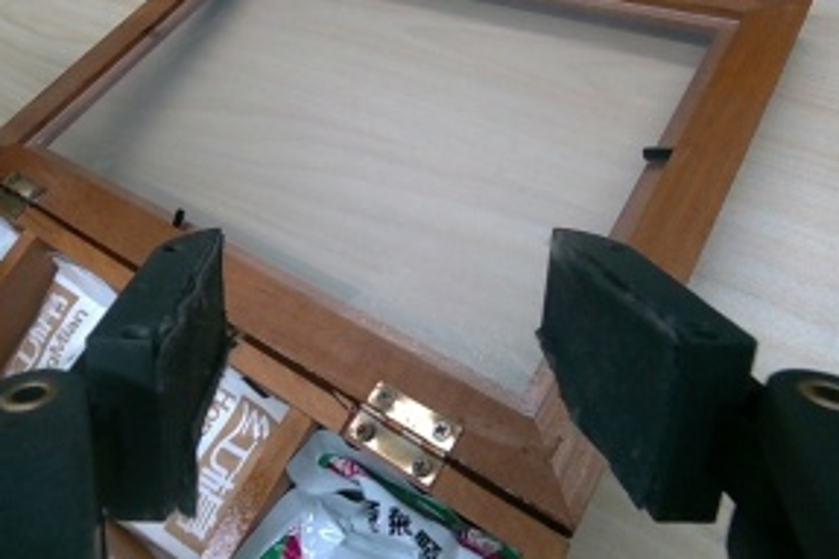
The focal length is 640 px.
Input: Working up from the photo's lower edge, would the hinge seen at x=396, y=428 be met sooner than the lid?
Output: yes
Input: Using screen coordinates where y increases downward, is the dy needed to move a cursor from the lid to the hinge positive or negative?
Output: positive
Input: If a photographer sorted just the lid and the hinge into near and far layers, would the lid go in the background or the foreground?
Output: the background
